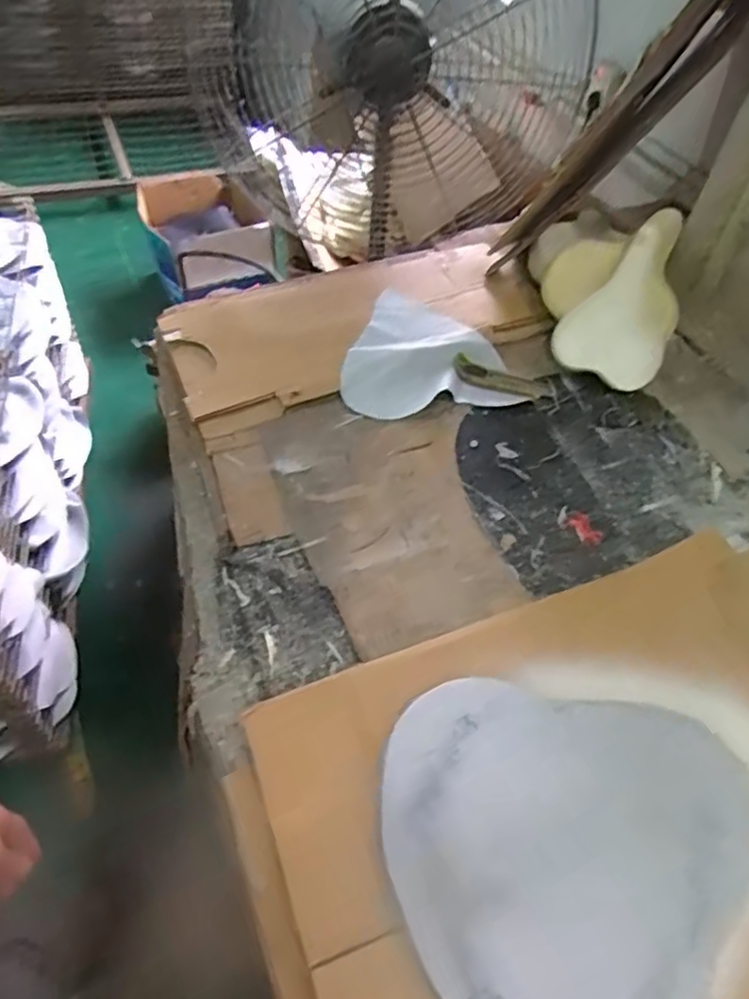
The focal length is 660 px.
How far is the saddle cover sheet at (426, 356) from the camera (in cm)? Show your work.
Edges: (342, 398), (526, 399)
True span ≈ 28.5 cm
Apparent span = √((526 − 342)² + (399 − 398)²) = 184 px
Depth = focal length × true span ÷ apparent span = 660 × 28.5 ÷ 184 = 102.2 cm
